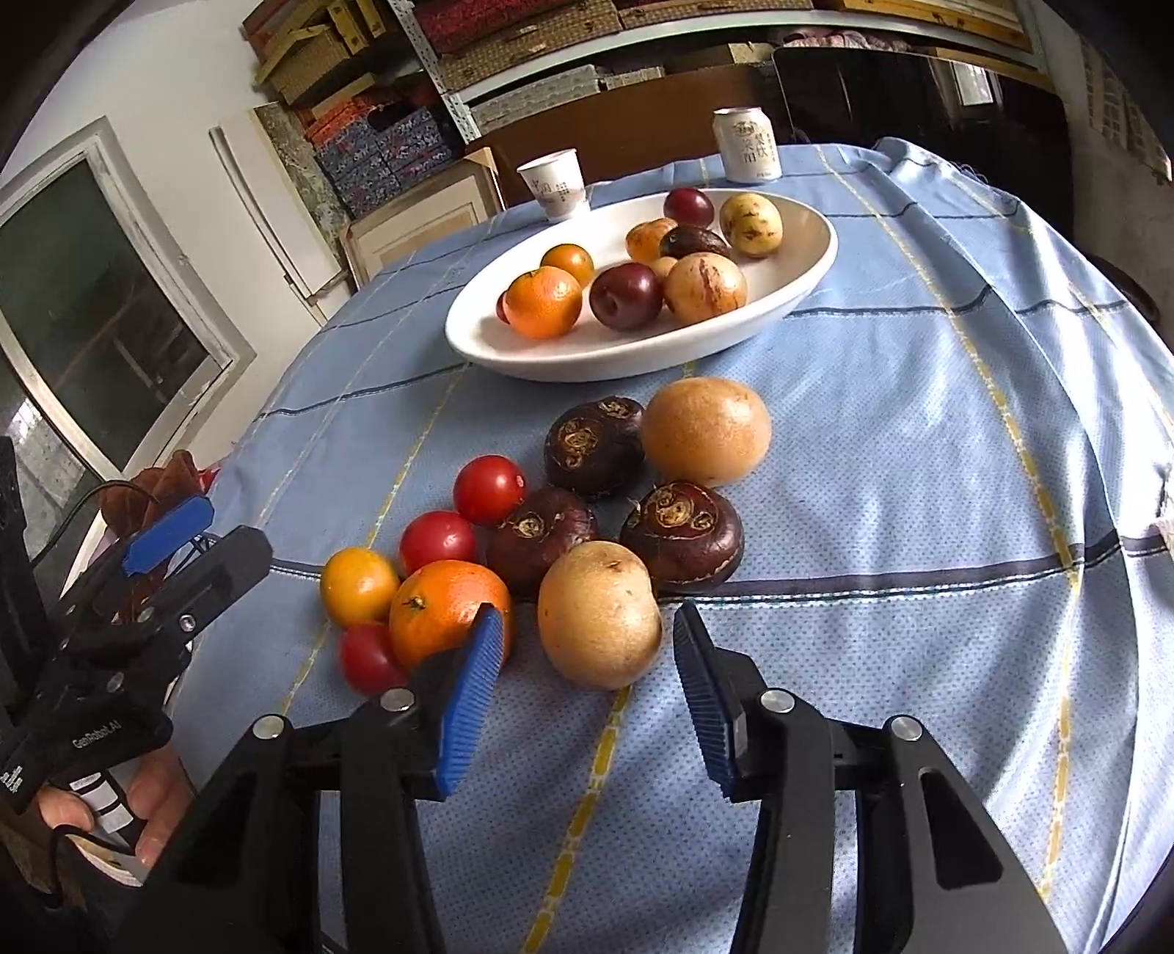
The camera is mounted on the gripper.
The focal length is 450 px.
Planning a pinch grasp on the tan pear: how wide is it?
roughly 3.5 centimeters
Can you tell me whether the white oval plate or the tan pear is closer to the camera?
the tan pear
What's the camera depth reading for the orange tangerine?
roughly 13.1 centimeters
